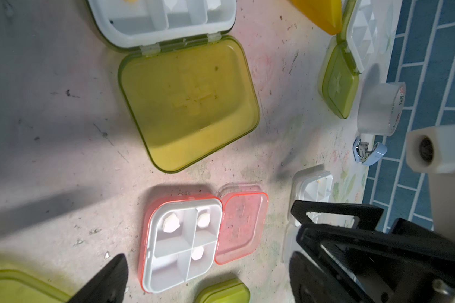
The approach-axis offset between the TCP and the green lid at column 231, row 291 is 5.3 cm.
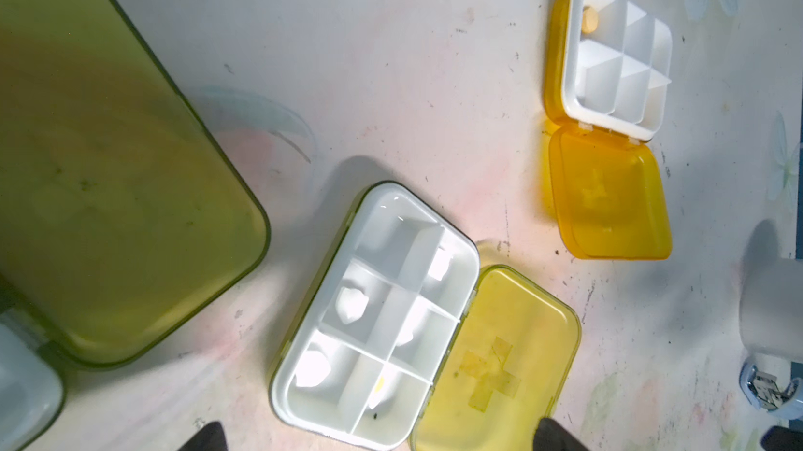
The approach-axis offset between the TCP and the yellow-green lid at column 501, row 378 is 6.7 cm.
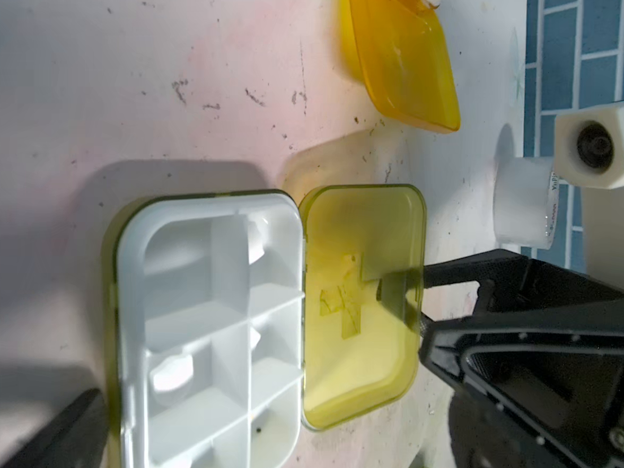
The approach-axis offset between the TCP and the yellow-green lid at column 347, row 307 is 4.8 cm.
